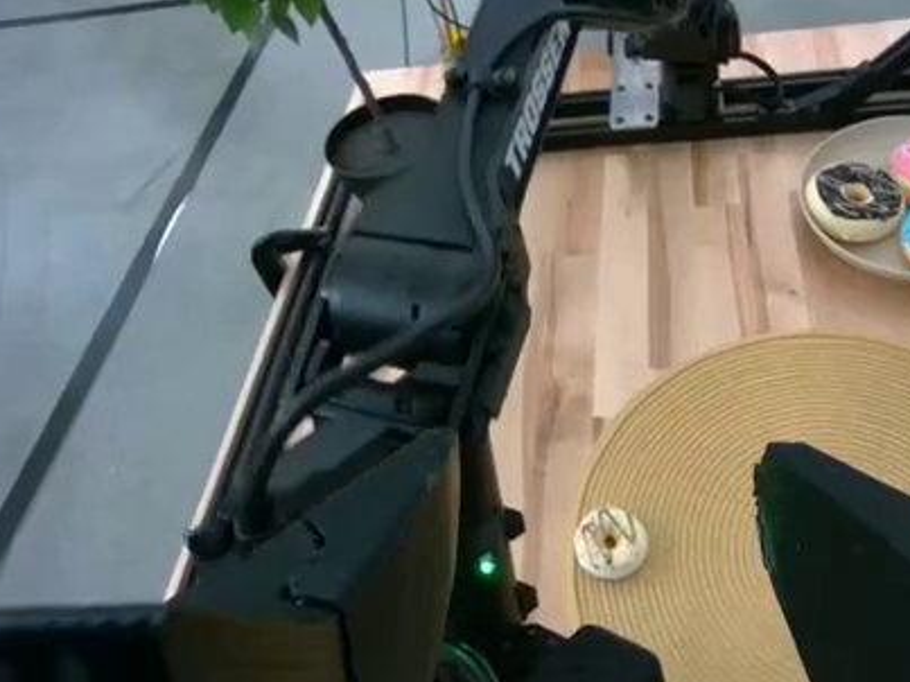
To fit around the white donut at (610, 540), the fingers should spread 4.7 centimeters.
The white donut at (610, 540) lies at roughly 50.1 centimeters from the camera.
